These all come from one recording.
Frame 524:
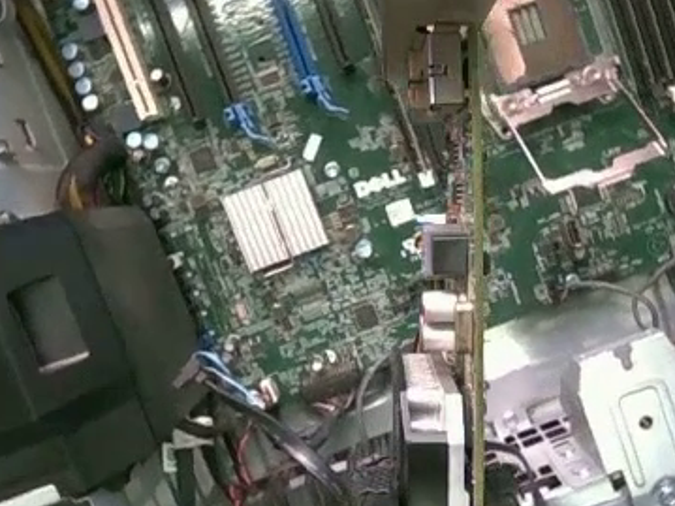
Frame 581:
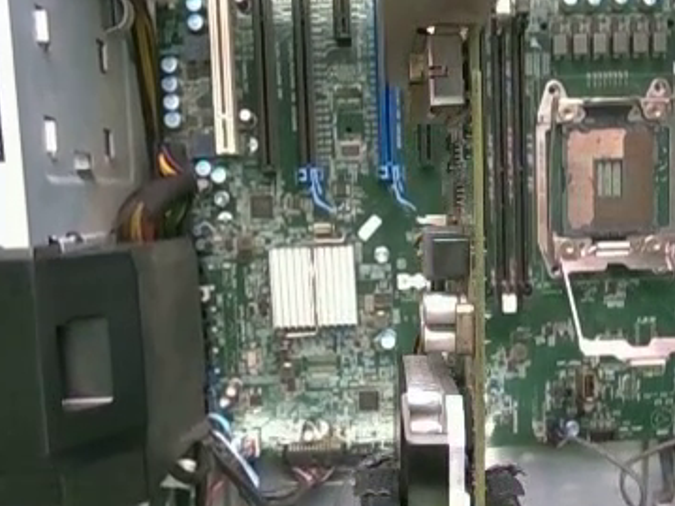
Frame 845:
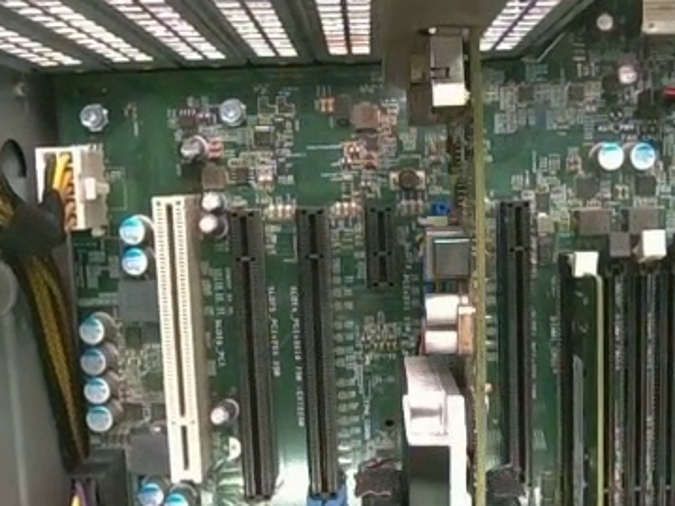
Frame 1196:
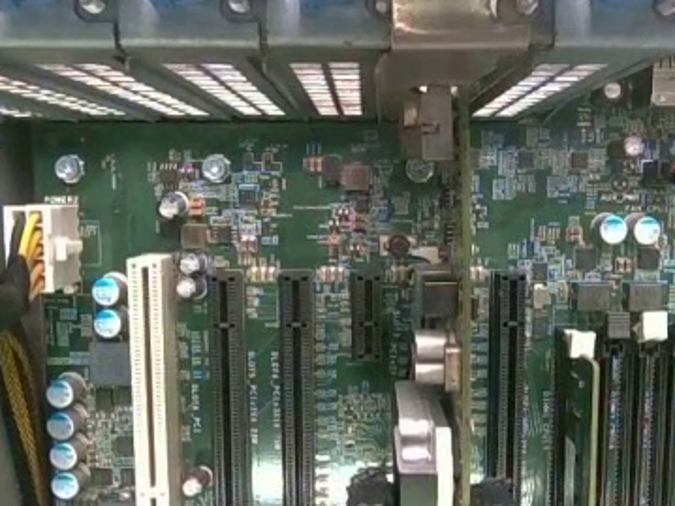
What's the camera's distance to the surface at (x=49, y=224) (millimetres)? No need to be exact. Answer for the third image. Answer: 179 mm or so.
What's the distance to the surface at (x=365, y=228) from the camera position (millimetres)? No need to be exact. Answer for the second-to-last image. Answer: The surface at (x=365, y=228) sits about 222 mm away.
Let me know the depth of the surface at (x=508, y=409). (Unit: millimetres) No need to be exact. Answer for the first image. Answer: 408 mm.
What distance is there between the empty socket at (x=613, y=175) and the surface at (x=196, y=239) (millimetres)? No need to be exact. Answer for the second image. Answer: Straight line: 219 mm.
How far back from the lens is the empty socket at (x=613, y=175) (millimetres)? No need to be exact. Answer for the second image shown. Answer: 380 mm from the camera.
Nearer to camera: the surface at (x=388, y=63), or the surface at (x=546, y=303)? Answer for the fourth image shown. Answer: Closer: the surface at (x=388, y=63)
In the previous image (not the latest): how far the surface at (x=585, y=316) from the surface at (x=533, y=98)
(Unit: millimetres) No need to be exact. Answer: Around 69 mm.
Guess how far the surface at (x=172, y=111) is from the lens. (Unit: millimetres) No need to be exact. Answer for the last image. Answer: Roughly 192 mm from the viewpoint.
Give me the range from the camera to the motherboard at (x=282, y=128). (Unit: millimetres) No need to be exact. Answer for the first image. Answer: I'd estimate 388 mm.
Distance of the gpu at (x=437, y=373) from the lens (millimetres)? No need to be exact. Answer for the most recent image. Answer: Around 161 mm.
